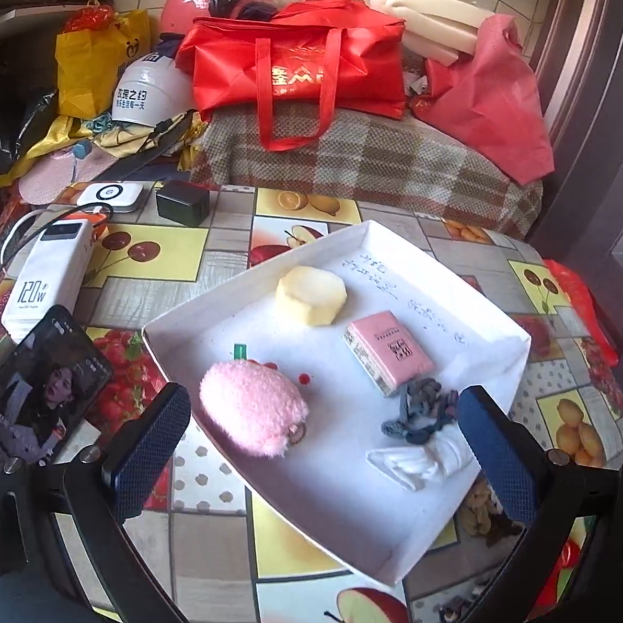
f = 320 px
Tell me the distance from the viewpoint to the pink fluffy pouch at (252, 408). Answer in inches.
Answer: 7.6
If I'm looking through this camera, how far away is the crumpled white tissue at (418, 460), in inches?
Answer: 7.4
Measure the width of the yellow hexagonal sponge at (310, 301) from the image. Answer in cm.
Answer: 6.4
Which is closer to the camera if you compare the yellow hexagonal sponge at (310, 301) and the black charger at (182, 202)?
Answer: yellow hexagonal sponge
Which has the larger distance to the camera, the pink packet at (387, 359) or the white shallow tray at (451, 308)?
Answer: white shallow tray
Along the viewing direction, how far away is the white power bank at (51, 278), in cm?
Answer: 21.9
